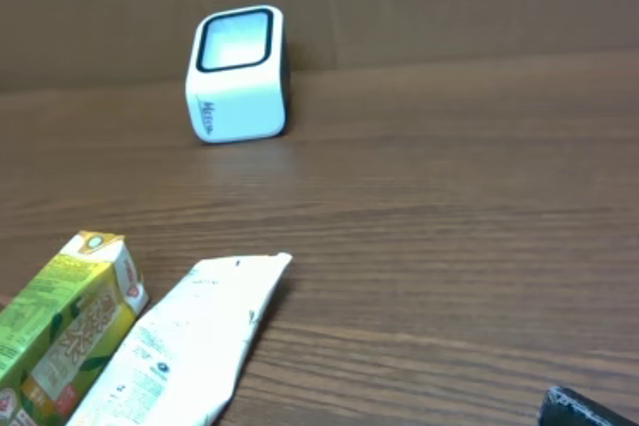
Starting from the middle of the photo, should the arm slide right or left to touch the tube? Answer: Left.
Is a small leftward camera yaw a good way to centre the tube? Answer: Yes.
